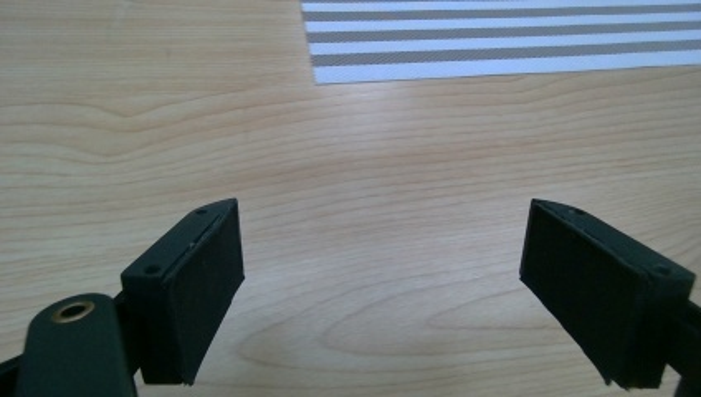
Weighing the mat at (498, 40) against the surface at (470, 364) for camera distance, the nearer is the surface at (470, 364).
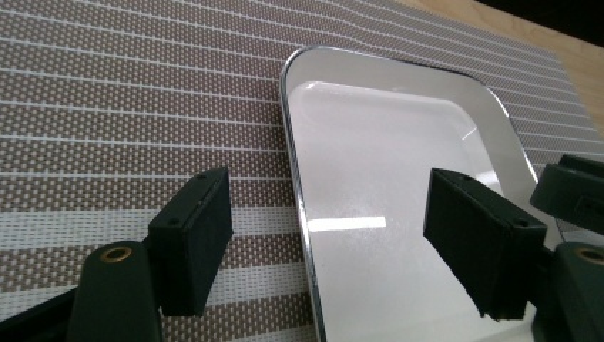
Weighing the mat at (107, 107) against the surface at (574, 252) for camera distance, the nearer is the surface at (574, 252).
